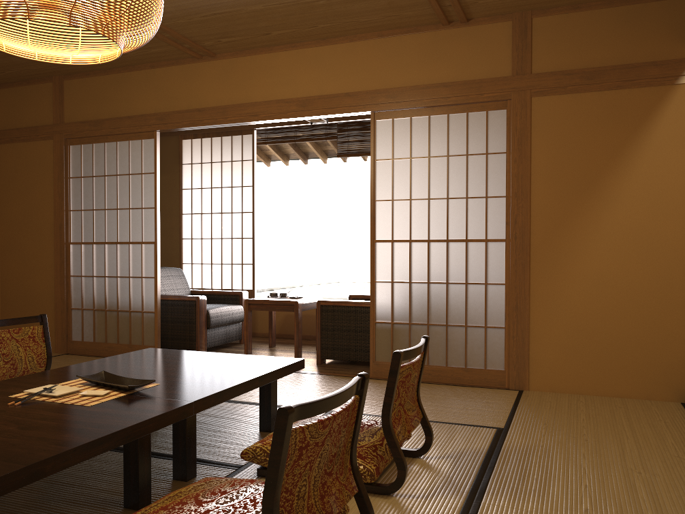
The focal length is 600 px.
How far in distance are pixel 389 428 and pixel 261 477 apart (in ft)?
1.96

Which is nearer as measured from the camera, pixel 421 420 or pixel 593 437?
pixel 421 420

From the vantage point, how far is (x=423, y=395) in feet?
12.7

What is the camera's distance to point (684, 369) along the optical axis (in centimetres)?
367

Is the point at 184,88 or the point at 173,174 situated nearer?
the point at 184,88

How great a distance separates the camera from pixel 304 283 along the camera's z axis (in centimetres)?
1098

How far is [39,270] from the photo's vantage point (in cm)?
555

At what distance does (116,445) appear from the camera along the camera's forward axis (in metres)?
1.86

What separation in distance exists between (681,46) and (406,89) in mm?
1712

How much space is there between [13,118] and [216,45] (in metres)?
2.36

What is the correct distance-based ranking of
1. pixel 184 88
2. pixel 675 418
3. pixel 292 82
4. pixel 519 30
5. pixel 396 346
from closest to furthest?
1. pixel 675 418
2. pixel 519 30
3. pixel 292 82
4. pixel 184 88
5. pixel 396 346

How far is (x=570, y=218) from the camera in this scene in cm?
391

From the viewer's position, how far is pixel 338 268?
1285cm

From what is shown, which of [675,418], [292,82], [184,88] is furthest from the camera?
[184,88]

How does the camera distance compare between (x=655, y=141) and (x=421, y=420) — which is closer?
(x=421, y=420)

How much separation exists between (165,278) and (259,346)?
114cm

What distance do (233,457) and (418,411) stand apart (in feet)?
2.79

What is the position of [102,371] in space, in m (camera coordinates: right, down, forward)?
(-1.04, 0.50, 2.62)

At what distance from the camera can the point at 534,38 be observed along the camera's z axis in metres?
3.99

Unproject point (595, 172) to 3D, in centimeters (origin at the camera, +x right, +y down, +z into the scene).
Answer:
(161, -53, 385)

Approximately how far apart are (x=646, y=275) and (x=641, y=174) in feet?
2.07

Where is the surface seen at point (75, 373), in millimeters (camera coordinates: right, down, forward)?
(-1219, 534, 2750)

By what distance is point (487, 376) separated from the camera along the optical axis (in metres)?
4.12
